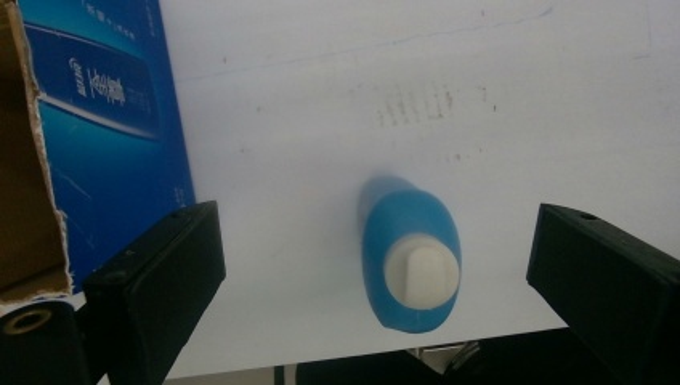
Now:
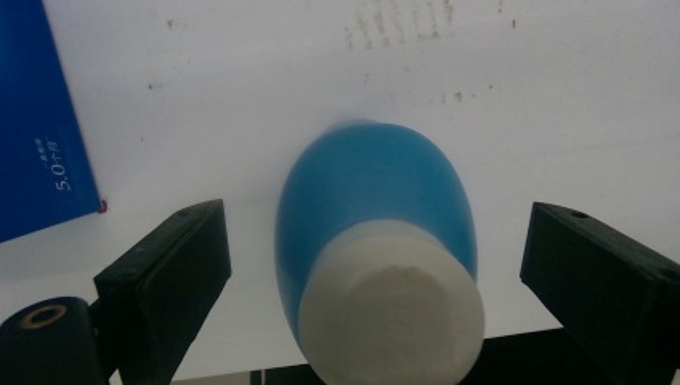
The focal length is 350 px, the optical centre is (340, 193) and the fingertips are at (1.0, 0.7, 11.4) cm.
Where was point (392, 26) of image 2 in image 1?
[410, 110]
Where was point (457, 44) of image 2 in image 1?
[456, 121]
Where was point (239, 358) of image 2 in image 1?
[271, 355]
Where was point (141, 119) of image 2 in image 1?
[235, 173]
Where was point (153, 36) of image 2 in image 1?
[246, 116]
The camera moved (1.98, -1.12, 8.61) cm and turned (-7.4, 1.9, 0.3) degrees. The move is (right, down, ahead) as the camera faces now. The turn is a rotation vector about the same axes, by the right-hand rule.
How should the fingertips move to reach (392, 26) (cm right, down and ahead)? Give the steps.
Same point in image 1: (410, 110)
Lens distortion: small
With the camera's turn undone = (410, 110) rotated by (7.4, -1.9, -0.3) degrees = (400, 61)
Disparity in y = 61 - 26 = 35 px
Pixels from centre = 61 - 193 = -132 px
Depth = (focal length * move down - pixels from centre * move ahead) / disparity = (350 * (-1.12) - (-132) * 8.61) / 35 = (-392 - (-1136.52)) / 35 = 744.52 / 35 = 21.3 cm
Right of the camera = (x - centre x) * depth / focal length = (392 - 340) * 21.3 / 350 = 3.2 cm
Down from the camera = (y - centre y) * depth / focal length = (26 - 193) * 21.3 / 350 = -10.2 cm
From the fingertips = (right, down, depth) - fingertips = (3.2, -10.2, 21.3) - (1.0, 0.7, 11.4) = (2.2, -10.9, 9.9) cm
If I closed now, would that point be between the fingertips? no
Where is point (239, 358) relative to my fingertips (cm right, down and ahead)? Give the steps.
Same point in image 1: (271, 355)
Lens distortion: small
With the camera's turn undone = (271, 355) rotated by (7.4, -1.9, -0.3) degrees = (263, 304)
Disparity in y = 304 - 358 = -54 px
Pixels from centre = 304 - 193 = 111 px
Depth = (focal length * move down - pixels from centre * move ahead) / disparity = (350 * (-1.12) - 111 * 8.61) / (-54) = (-392 - 955.71) / (-54) = -1347.71 / (-54) = 25.0 cm
Right of the camera = (x - centre x) * depth / focal length = (239 - 340) * 25.0 / 350 = -7.2 cm
Down from the camera = (y - centre y) * depth / focal length = (358 - 193) * 25.0 / 350 = 11.8 cm
From the fingertips = (right, down, depth) - fingertips = (-7.2, 11.8, 25.0) - (1.0, 0.7, 11.4) = (-8.2, 11.1, 13.6) cm
If I closed now, would that point be between the fingertips? no
